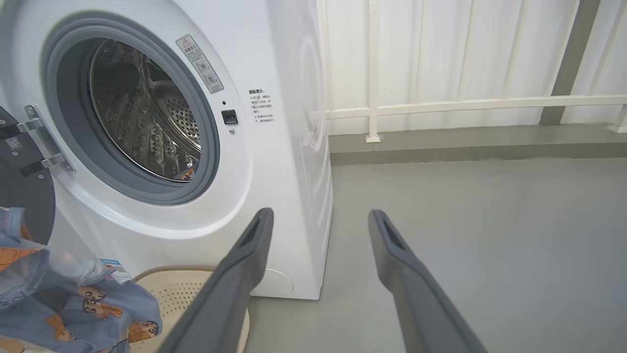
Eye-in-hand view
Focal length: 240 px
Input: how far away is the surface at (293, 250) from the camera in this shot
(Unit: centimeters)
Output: About 46.0 centimeters
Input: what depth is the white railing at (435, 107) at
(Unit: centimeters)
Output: About 101.2 centimeters
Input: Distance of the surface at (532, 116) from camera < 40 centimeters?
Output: No
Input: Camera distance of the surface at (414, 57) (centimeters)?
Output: About 93.2 centimeters
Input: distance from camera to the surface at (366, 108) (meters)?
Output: About 1.037 meters
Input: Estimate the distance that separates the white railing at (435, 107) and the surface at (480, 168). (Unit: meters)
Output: About 0.310 meters
